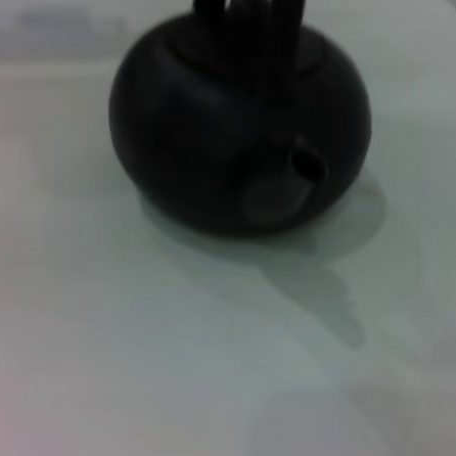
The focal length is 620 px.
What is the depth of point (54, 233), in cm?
30.6
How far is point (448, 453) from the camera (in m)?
0.240
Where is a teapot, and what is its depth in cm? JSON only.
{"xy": [238, 132], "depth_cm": 25.9}
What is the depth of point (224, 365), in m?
0.259
